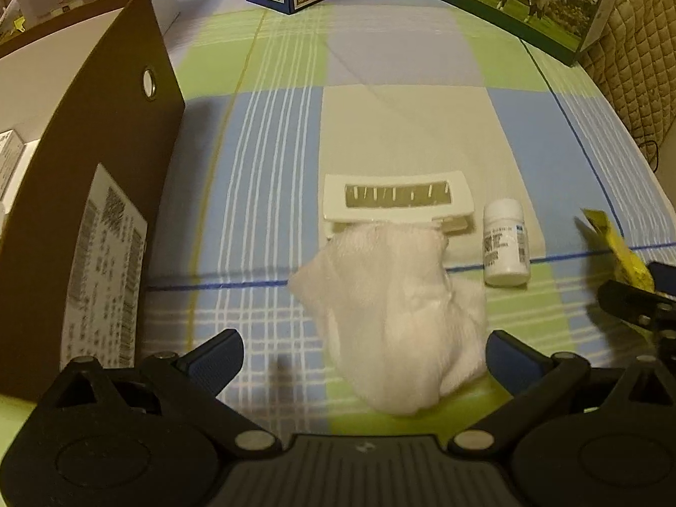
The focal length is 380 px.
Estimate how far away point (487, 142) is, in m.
0.274
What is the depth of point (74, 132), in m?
0.124
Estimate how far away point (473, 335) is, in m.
0.149
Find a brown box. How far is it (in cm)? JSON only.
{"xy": [79, 204], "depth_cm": 13.0}
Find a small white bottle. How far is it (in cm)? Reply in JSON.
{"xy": [506, 250], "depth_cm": 19.9}
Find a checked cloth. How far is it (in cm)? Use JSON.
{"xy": [275, 165], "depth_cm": 25.1}
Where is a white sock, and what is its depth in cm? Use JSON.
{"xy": [396, 306], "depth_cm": 15.3}
